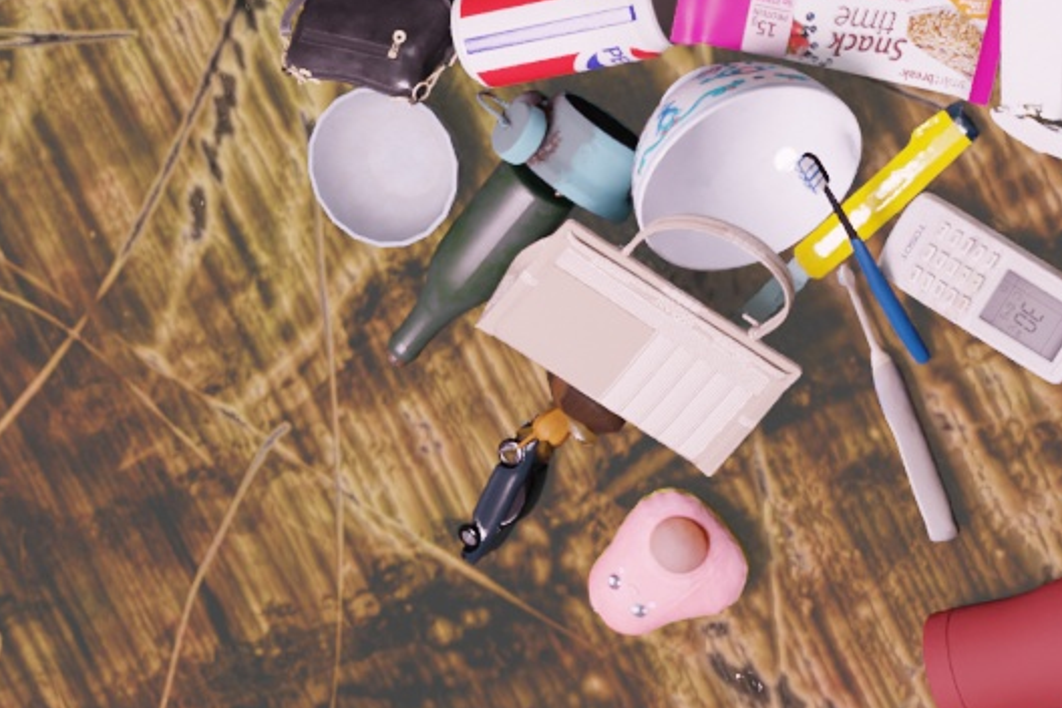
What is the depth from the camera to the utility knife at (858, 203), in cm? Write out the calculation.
Edges: (743, 315), (967, 116)
Actual span across the line of sight ≈ 18.7 cm
Apparent span = sqrt((967 - 743)^2 + (315 - 116)^2) = 300 px
Focal length ≈ 1850 px
Depth = focal length * actual span / apparent span = 1850 * 18.7 / 300 = 115.3 cm
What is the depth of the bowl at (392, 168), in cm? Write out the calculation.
Edges: (379, 92), (379, 248)
Actual span across the line of sight ≈ 10.3 cm
Apparent span = 248 - 92 = 156 px
Depth = focal length * actual span / apparent span = 1850 * 10.3 / 156 = 122.1 cm
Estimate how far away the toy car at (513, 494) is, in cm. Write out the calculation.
Edges: (548, 410), (474, 561)
Actual span across the line of sight ≈ 11.3 cm
Apparent span = sqrt((548 - 474)^2 + (561 - 410)^2) = 168 px
Depth = focal length * actual span / apparent span = 1850 * 11.3 / 168 = 124.4 cm
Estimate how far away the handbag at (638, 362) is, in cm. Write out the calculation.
Edges: (533, 243), (777, 401)
Actual span across the line of sight ≈ 17.3 cm
Apparent span = sqrt((777 - 533)^2 + (401 - 243)^2) = 291 px
Depth = focal length * actual span / apparent span = 1850 * 17.3 / 291 = 110.0 cm
